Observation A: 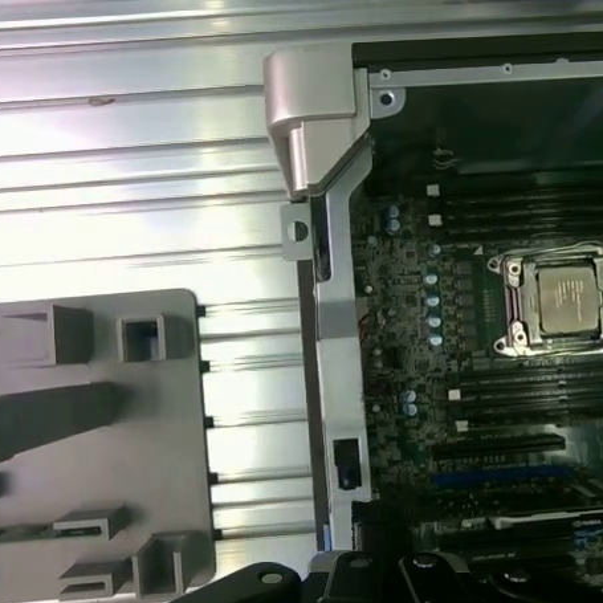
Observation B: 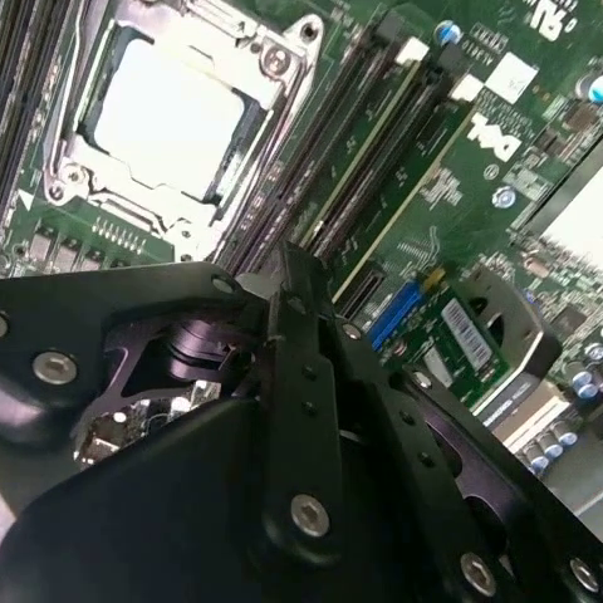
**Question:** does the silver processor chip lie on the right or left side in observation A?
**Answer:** right

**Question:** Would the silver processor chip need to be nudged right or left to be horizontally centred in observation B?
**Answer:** right

